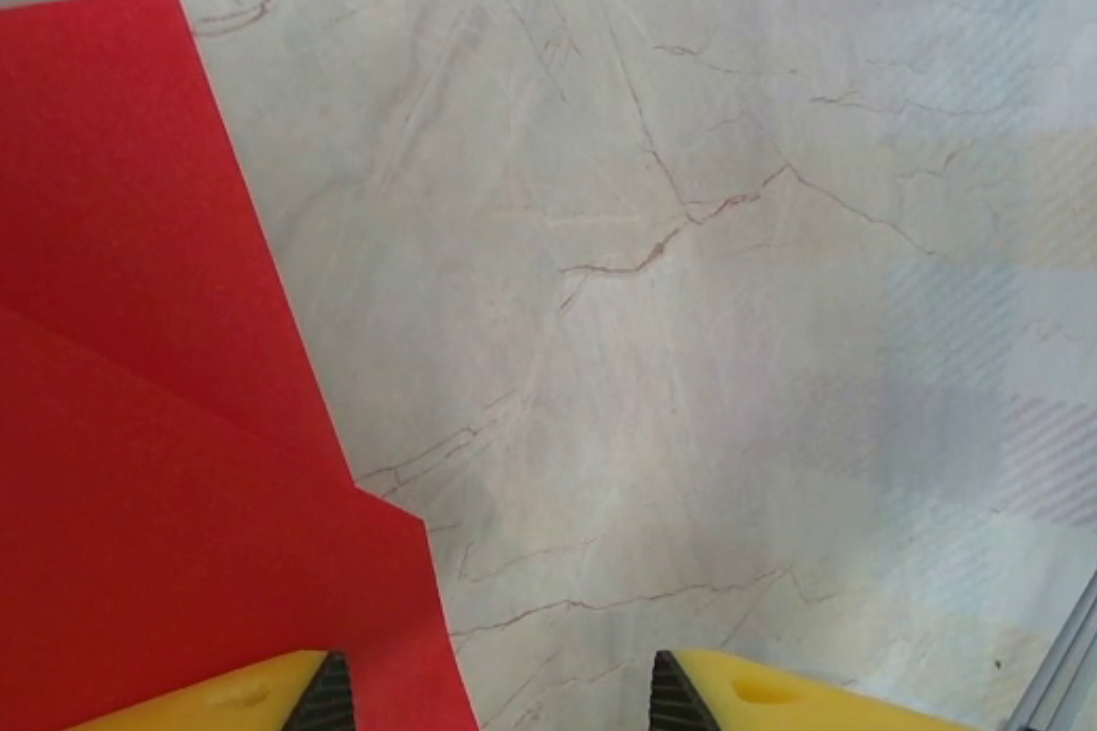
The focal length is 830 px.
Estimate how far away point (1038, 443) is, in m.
0.341
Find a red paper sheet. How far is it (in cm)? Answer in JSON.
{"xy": [34, 151], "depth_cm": 6.9}
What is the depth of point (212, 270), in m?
0.080
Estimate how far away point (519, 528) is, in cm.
11.8
